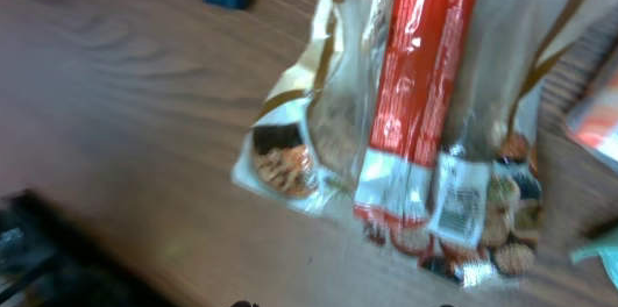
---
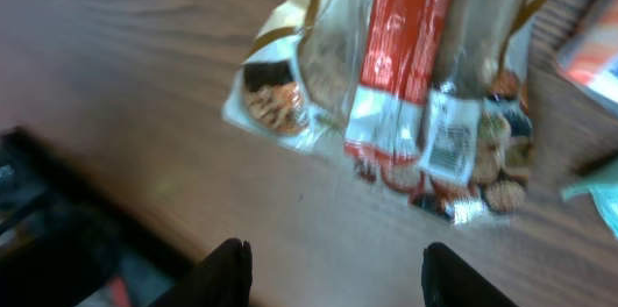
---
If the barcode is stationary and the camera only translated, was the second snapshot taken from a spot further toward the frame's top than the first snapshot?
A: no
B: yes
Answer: A: no
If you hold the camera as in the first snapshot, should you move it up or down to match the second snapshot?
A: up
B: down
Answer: B: down
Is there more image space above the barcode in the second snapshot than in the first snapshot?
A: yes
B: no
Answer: B: no
